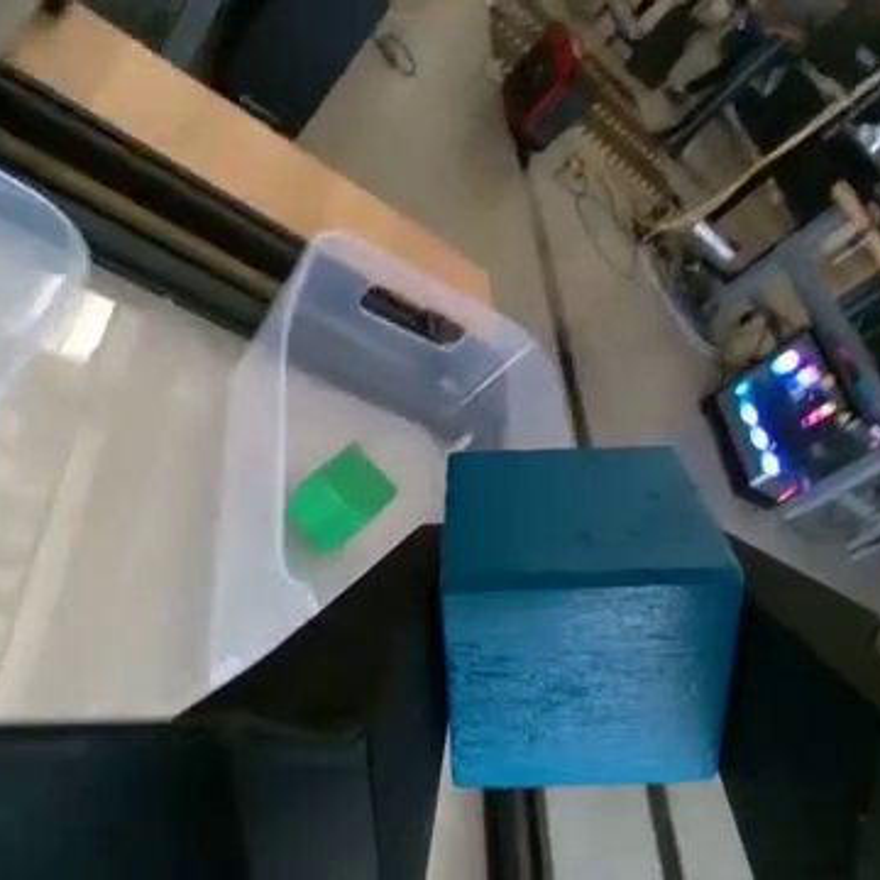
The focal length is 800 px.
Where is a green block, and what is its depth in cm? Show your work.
Position in the image: (343, 499)
Endpoints: (299, 536), (375, 464)
Size in pixels = √((375 − 299)² + (536 − 464)²) = 105 px
True size ≈ 4.3 cm
Depth = focal length × true size ÷ size in pixels = 800 × 4.3 ÷ 105 = 32.8 cm
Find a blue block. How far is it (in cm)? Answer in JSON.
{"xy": [585, 649], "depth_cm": 8.3}
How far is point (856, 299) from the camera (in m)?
3.278
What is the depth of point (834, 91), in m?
3.435
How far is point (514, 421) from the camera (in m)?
0.400
